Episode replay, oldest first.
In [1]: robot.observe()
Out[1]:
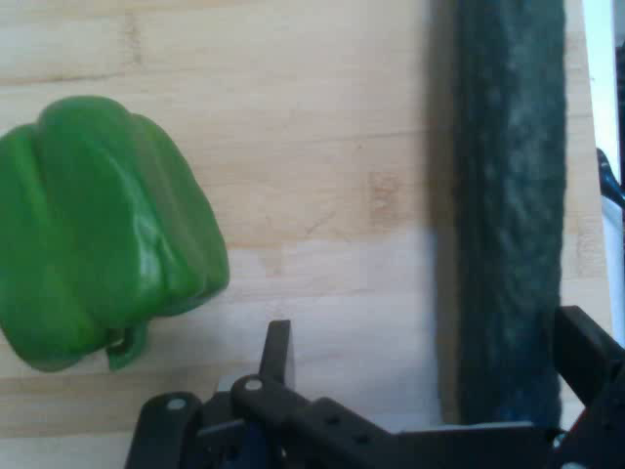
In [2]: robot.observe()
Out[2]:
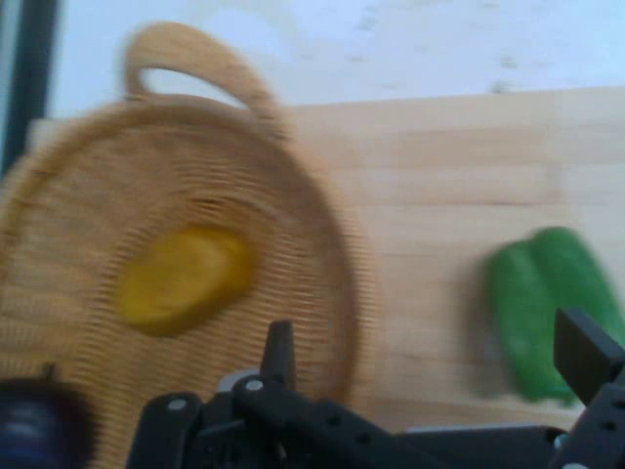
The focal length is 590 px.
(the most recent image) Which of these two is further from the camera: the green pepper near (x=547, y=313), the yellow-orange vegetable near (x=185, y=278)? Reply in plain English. The farther one is the yellow-orange vegetable.
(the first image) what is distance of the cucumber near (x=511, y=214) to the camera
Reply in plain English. I'd estimate 0.193 m.
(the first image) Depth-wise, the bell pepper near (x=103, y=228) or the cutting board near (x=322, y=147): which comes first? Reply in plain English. The bell pepper sits closer.
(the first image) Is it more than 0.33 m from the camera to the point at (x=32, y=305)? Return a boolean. false
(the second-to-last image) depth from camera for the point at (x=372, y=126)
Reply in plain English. The depth is 0.240 m.
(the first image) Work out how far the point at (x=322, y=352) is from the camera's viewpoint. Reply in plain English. The depth is 0.239 m.
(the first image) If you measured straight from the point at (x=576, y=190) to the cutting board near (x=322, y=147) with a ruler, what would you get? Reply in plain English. Somewhere around 0.102 m.
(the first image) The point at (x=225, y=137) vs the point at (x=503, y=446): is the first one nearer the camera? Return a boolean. false
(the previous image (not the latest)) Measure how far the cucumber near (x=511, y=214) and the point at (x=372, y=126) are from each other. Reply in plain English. Roughly 0.072 m.
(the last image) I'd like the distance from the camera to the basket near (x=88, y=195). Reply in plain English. Maybe 0.406 m.
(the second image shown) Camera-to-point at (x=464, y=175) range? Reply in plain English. It's 0.366 m away.
